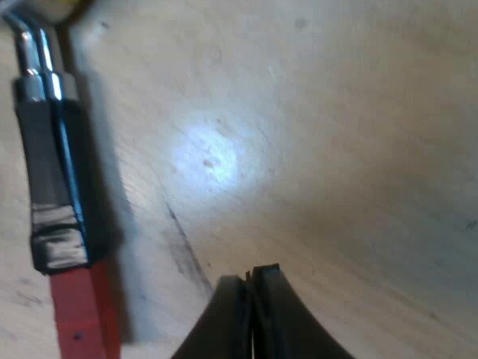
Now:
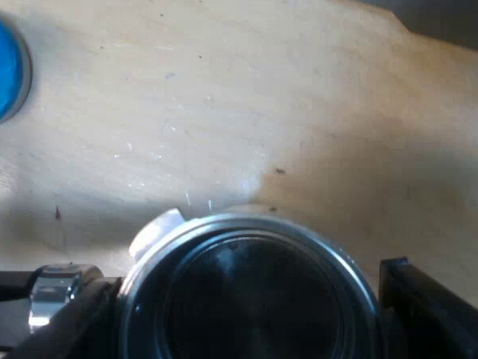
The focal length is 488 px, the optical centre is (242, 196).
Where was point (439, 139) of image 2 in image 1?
[247, 8]
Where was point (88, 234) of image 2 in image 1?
out of view
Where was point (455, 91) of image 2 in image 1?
out of view
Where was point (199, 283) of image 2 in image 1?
out of view
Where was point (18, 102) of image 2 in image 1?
out of view
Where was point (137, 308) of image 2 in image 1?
out of view
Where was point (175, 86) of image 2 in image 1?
out of view
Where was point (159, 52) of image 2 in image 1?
out of view
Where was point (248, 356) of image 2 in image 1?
out of view
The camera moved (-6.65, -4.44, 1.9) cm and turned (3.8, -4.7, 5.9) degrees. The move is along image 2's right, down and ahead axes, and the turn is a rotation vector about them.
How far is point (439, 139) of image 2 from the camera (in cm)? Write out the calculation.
Same point in image 1: (247, 8)
Lens distortion: small
Corrected for the turn = (247, 8) rotated by (-3.8, 4.7, -5.9) degrees = (269, 42)
Shift in x = 269 − 439 = -170 px
Pixels from centre = 269 − 242 = 27 px
Depth = (focal length × move right − pixels from centre × move ahead) ÷ shift = (488 × (-6.65) − 27 × 1.9) ÷ (-170) = (-3245.2 − 51.3) ÷ (-170) = -3296.5 ÷ (-170) = 19.4 cm
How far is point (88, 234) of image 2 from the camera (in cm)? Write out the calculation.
Same point in image 1: out of view, so can't triangulate
Depth by eye ≈ 22.4 cm
